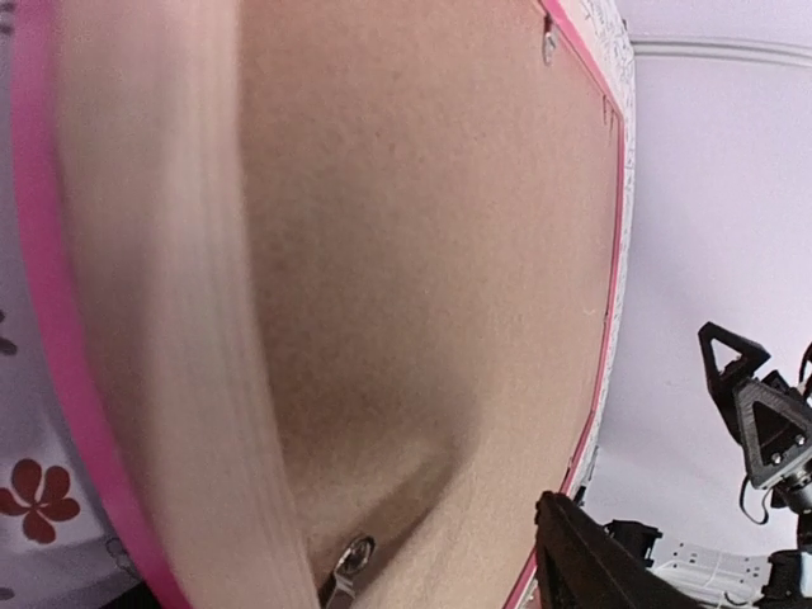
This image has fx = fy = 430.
Question: Must the pink strip at pixel <108, 485> go left or right to be in the horizontal centre of the picture?
(1) left (2) right
Answer: 2

Question: left or right: which way does the pink strip at pixel <108, 485> go to reach the small metal clip at pixel <350, 561>?
(1) left (2) right
Answer: 2

Question: If the pink strip at pixel <108, 485> were pushed to the small metal clip at pixel <350, 561>, would it move closer to the viewer or farther from the viewer?
(1) closer (2) farther
Answer: 2

